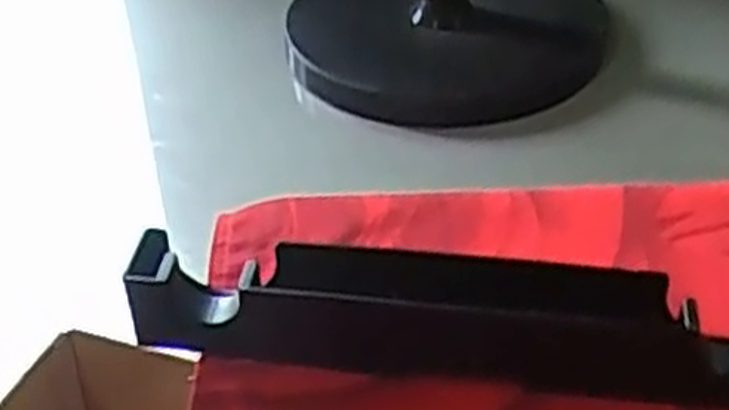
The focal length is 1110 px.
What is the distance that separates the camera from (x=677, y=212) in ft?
1.256

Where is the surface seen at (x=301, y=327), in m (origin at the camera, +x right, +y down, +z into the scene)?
(-0.018, 0.036, 0.322)

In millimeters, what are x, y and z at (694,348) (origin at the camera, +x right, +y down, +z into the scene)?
(90, 39, 308)

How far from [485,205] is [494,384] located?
0.086 metres

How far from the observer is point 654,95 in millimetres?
1394

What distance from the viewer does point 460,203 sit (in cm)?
39.3

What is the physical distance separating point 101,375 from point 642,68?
85.4 cm

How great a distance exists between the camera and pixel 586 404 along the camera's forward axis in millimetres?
318

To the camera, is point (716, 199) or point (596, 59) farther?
point (596, 59)

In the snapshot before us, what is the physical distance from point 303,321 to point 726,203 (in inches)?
6.20

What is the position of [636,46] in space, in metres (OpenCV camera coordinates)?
(0.351, -0.204, 1.465)

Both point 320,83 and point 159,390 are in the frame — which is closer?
point 159,390

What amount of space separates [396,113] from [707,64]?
0.409 m

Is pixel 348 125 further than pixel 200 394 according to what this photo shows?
Yes

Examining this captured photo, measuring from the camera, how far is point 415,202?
39.2cm

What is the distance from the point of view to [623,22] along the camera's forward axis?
150.1 centimetres

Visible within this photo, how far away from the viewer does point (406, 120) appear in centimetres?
133.4

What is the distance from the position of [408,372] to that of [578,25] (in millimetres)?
1227

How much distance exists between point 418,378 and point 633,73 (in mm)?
1144

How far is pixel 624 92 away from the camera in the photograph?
1.386 meters

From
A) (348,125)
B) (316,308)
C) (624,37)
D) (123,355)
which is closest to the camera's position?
(316,308)

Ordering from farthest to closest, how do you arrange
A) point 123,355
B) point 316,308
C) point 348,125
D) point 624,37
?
point 624,37 → point 348,125 → point 123,355 → point 316,308

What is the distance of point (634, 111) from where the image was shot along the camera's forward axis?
1.389 meters
